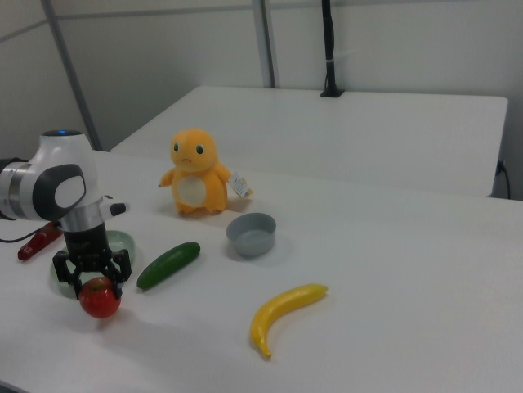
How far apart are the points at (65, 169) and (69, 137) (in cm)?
6.1
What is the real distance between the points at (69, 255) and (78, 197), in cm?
18.0
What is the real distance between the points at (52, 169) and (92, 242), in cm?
18.4
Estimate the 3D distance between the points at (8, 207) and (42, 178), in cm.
7.7
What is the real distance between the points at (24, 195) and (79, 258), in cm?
22.5
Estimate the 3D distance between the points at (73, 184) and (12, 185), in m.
0.091
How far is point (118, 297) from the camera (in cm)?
100.4
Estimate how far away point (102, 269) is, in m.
0.967
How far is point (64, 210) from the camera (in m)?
0.820
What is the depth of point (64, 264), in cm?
98.1
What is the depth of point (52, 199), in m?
0.790
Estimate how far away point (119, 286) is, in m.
0.993
